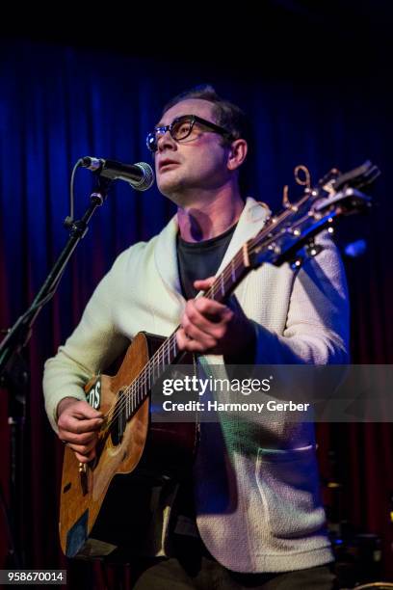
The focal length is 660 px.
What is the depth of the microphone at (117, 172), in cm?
226.2
